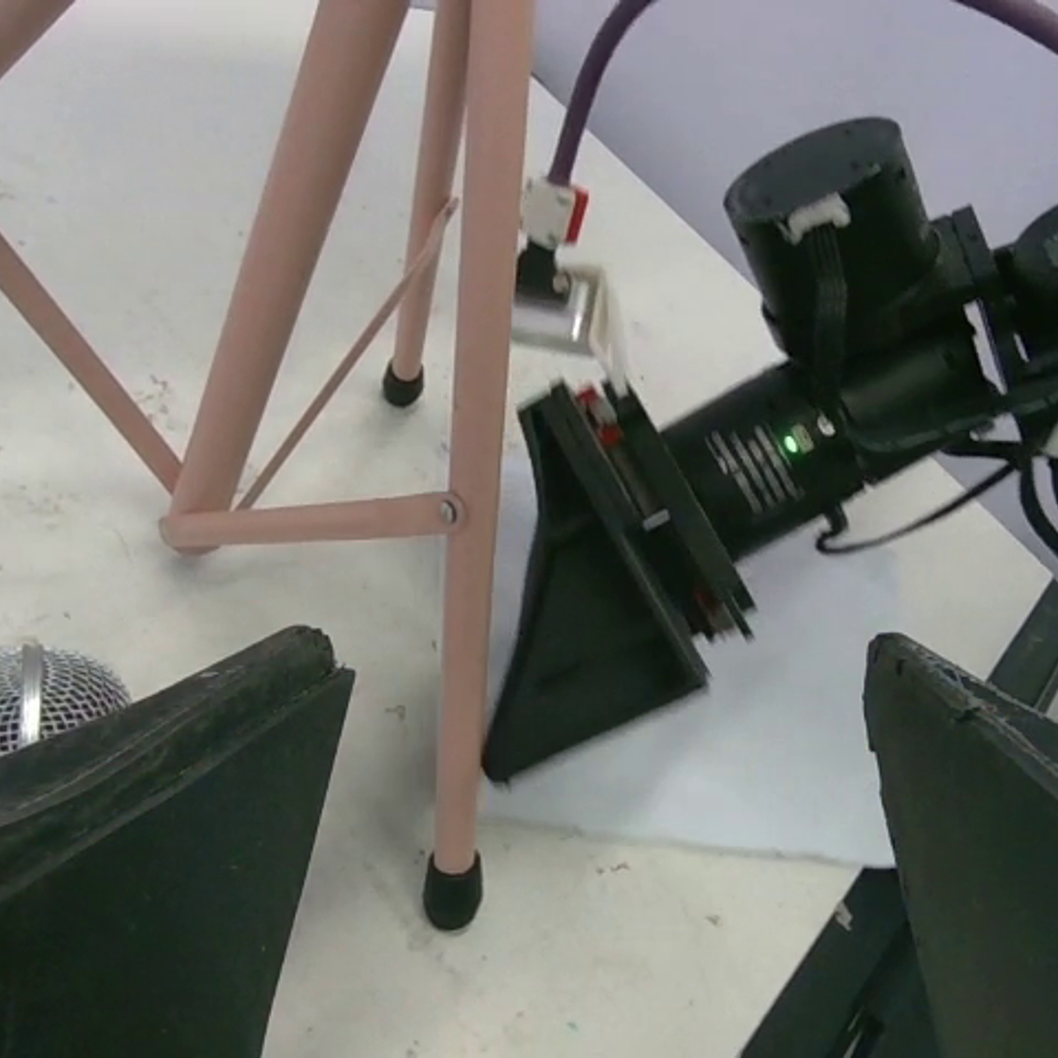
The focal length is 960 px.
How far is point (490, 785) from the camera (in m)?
0.366
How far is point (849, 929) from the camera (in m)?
0.410
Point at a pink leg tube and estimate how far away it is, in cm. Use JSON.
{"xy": [358, 65], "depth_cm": 22.9}
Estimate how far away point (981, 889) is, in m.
0.098
